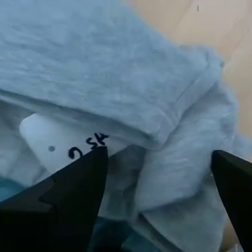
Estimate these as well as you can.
How far away from the viewer does the white label located at (65, 146) sit? Give it in centimeters. Digits only.
10.3
need to line up on the light grey garment located at (89, 63), how much each way
Give it in centimeters. Digits only. Use signs: + is right and down.
(-3.0, -4.7)
how much do we shift the wrist sideways to center the fingers on the white label located at (65, 146)
Give it in centimeters. Digits only. Count right as positive.
-4.3
in the cam frame, jaws up or down toward the white label located at (65, 146)
up
distance from camera to the light grey garment located at (89, 63)? Give it in centimeters. Digits only.
9.3
